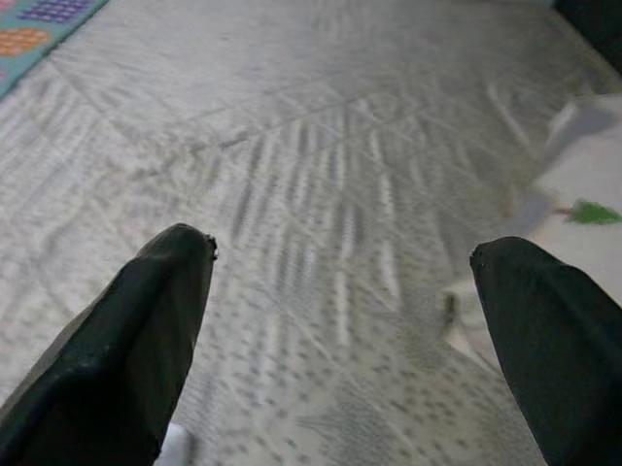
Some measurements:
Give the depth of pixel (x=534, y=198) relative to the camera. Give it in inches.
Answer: 18.5 inches
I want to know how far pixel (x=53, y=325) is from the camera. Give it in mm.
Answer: 418 millimeters
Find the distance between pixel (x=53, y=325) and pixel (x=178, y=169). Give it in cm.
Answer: 27.1 centimeters
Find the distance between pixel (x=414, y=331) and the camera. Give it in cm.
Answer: 44.0 centimeters
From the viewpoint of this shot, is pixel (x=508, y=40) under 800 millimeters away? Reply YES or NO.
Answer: NO
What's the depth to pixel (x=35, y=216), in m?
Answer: 0.517 meters
